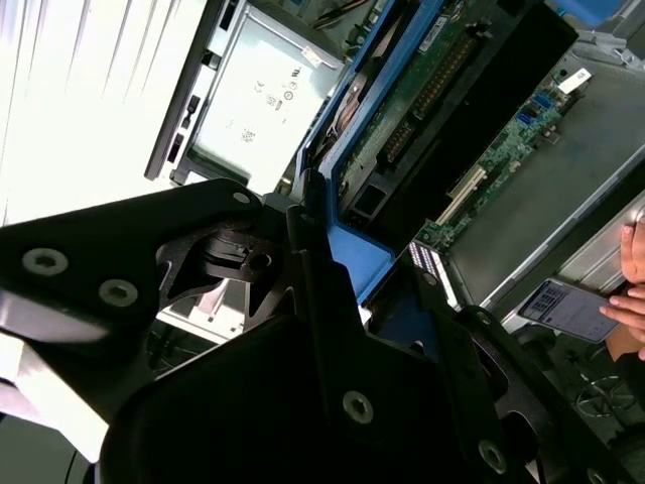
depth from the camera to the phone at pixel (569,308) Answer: Looks like 59.3 cm.
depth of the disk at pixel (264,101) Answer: Looks like 30.6 cm.
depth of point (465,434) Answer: Looks like 7.3 cm.
